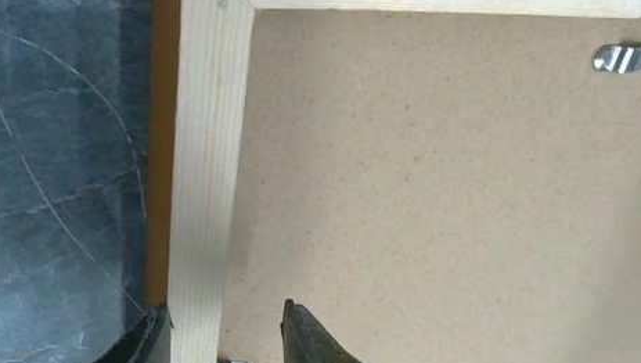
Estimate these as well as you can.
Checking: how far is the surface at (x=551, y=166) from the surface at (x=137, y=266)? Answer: 14.0 cm
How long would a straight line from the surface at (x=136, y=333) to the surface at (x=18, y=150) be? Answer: 5.0 cm
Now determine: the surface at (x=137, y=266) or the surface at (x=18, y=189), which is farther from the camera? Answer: the surface at (x=137, y=266)
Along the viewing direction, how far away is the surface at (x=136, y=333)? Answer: 11.4 cm
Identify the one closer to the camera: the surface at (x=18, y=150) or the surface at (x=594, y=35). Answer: the surface at (x=18, y=150)
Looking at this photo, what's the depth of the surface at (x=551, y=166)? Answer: 21.2 cm
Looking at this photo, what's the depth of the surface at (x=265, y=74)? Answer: 14.2 cm
